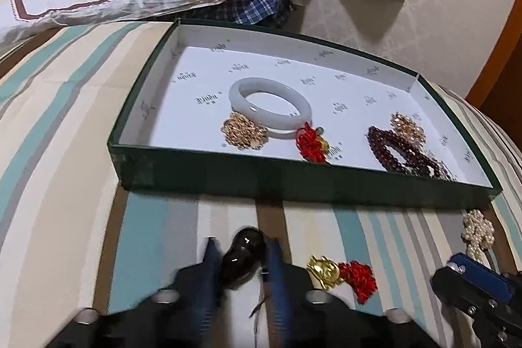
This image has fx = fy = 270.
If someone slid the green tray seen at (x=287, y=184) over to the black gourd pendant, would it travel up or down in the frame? Down.
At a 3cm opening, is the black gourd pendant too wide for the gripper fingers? No.
